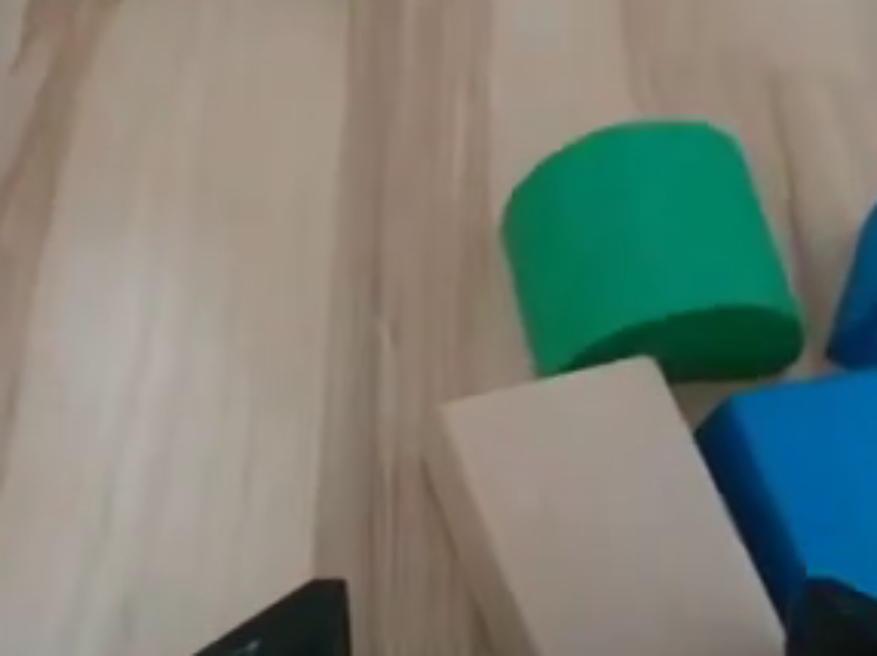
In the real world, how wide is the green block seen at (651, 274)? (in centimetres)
roughly 3.4 centimetres
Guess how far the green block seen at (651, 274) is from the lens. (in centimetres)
roughly 12.5 centimetres
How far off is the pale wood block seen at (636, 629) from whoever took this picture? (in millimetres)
roughly 110 millimetres
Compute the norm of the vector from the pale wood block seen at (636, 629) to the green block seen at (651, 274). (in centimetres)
roughly 4.5 centimetres
